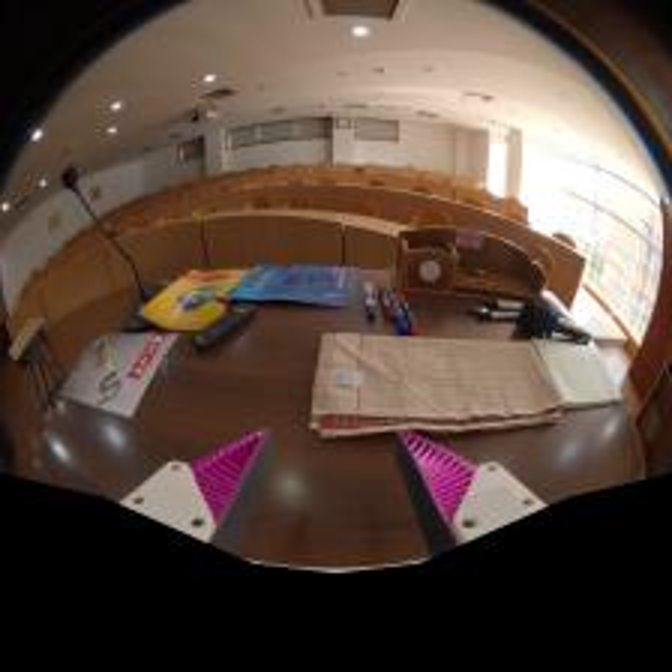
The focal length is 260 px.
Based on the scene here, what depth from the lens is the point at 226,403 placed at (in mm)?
332

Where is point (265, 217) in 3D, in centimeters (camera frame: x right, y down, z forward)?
(-63.5, -105.4, 213.2)

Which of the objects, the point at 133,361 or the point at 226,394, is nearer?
the point at 226,394

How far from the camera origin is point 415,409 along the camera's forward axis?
12.04 inches

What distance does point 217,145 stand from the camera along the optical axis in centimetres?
509.5

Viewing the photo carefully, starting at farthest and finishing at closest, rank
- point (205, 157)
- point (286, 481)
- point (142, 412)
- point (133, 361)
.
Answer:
point (205, 157)
point (133, 361)
point (142, 412)
point (286, 481)

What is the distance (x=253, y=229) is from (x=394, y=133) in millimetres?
5755

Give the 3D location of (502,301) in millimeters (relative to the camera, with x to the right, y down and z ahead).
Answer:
(400, -81, 538)

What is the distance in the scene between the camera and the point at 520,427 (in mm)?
283

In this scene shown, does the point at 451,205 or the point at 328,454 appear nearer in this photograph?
the point at 328,454

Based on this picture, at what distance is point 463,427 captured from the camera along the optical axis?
28.5 centimetres

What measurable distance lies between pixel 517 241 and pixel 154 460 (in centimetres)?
285.3

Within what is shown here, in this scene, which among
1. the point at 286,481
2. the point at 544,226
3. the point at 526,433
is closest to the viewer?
the point at 286,481

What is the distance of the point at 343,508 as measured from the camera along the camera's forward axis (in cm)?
22.3

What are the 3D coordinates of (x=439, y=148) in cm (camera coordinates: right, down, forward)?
(280.8, -508.0, 536.2)

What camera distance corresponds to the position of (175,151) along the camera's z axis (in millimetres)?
5058

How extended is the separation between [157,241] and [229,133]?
5.194 meters

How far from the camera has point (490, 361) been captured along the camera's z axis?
1.216 ft

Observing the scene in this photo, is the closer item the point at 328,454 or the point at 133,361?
the point at 328,454

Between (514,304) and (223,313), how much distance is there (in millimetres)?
658

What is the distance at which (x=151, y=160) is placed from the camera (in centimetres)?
500.8

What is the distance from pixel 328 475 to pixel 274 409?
0.116 m

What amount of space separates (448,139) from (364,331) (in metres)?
7.754
